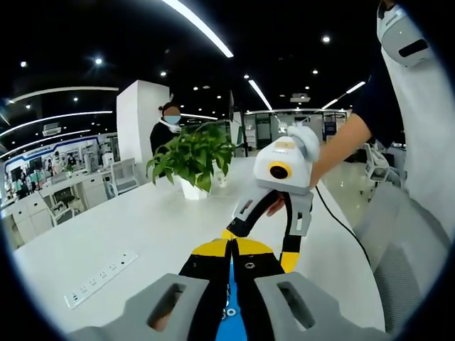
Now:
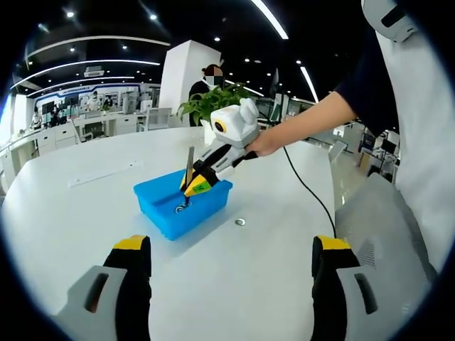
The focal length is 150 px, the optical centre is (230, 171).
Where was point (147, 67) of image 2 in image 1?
[101, 116]
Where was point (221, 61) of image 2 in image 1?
[171, 96]
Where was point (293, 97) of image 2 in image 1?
[247, 112]
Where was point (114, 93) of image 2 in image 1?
[74, 150]
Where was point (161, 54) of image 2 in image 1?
[112, 100]
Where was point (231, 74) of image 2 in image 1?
[182, 106]
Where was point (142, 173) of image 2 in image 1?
[142, 273]
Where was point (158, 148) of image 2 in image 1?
[139, 223]
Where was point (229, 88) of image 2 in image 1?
[196, 131]
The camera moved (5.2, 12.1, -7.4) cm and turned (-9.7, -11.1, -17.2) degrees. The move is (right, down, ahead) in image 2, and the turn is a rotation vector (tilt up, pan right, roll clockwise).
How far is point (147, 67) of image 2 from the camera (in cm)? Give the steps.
Same point in image 1: (101, 116)
Lens distortion: too large to triangulate
Depth ≈ 375.3 cm
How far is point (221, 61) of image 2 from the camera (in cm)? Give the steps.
Same point in image 1: (171, 96)
Lens distortion: too large to triangulate
Depth ≈ 333.4 cm
